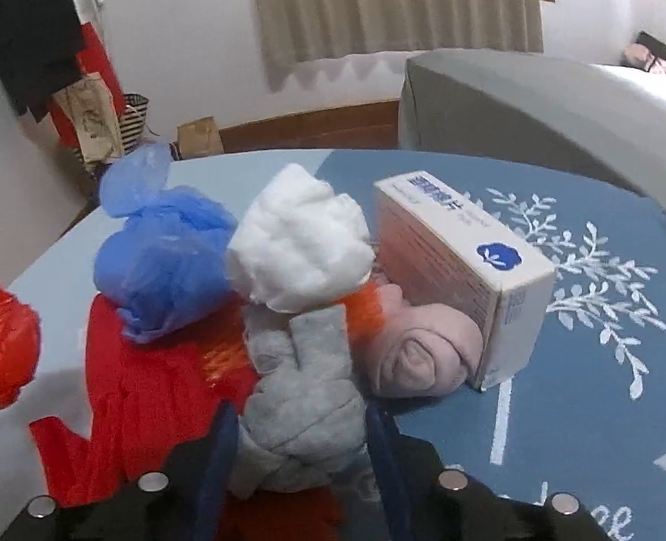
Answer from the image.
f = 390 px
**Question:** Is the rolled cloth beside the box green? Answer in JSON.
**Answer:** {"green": false, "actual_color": "pink"}

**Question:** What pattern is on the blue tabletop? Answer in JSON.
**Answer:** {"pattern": "white leafy branches"}

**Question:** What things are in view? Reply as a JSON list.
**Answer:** ["blue plastic bag", "white crumpled wad", "grey knotted cloth", "red fabric", "rolled pink cloth", "white box", "table", "curtain", "gripper fingers"]

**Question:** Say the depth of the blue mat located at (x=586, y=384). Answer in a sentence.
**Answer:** The blue mat located at (x=586, y=384) sits about 14.6 cm away.

